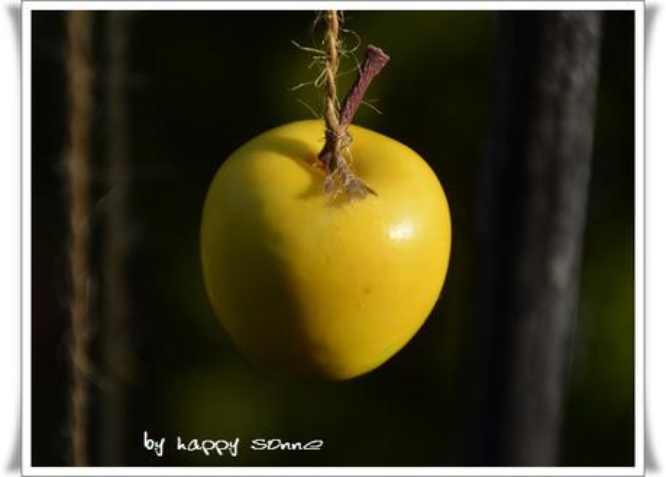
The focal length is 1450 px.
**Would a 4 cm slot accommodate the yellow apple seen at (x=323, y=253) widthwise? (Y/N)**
N.

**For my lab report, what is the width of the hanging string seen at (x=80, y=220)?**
Roughly 0.4 cm.

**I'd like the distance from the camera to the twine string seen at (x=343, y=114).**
Roughly 39.3 cm.

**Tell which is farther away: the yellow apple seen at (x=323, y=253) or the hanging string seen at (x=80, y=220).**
The hanging string.

